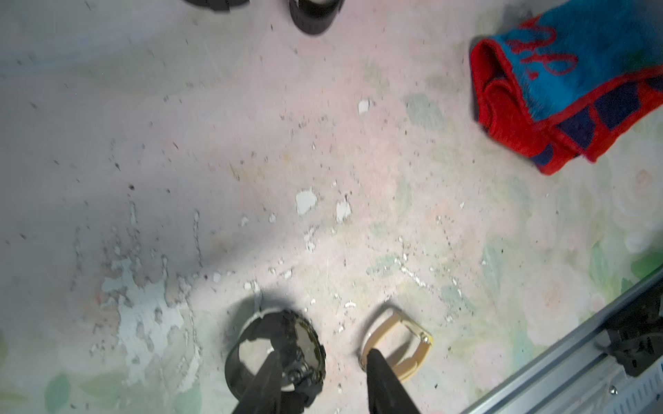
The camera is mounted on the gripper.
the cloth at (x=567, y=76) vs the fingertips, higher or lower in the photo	higher
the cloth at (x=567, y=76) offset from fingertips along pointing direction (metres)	0.19
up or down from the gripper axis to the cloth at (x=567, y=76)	up
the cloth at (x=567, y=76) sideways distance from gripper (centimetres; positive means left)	-23
